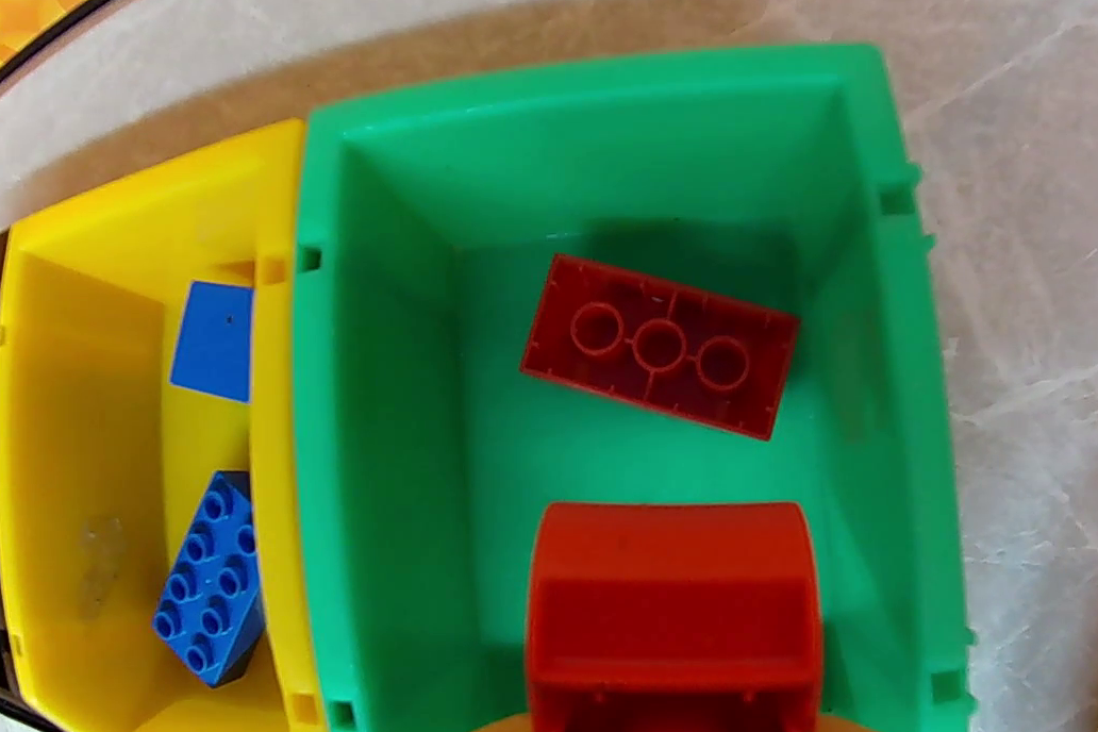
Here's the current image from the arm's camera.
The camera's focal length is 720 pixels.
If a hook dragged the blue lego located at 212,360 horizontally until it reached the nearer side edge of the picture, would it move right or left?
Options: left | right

left

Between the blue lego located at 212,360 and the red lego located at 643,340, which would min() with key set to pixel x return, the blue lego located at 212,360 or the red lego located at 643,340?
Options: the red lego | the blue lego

the blue lego

